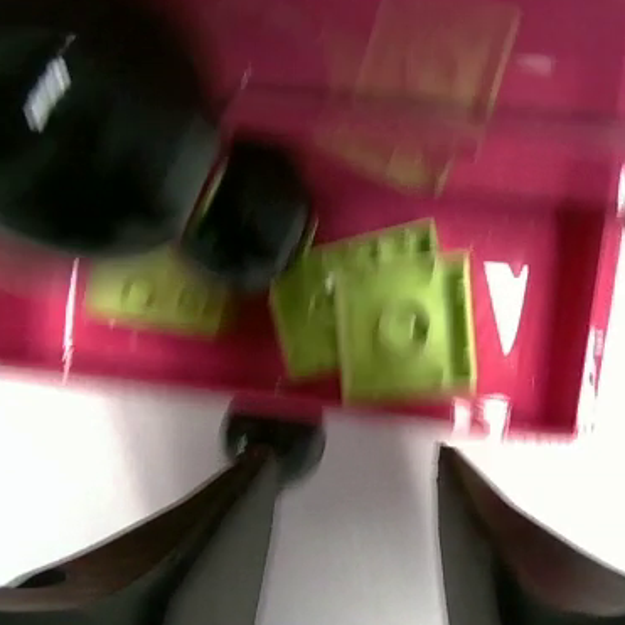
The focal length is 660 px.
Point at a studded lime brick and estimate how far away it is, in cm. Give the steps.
Position in the image: (406, 346)
Opposite edges: (399, 260), (412, 399)
Apparent size = √((412 − 399)² + (399 − 260)²) = 140 px
True size ≈ 3.5 cm
Depth = focal length × true size ÷ apparent size = 660 × 3.5 ÷ 140 = 16.5 cm
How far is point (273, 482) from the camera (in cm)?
13.7
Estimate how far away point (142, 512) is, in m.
0.23
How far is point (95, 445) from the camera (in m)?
0.23
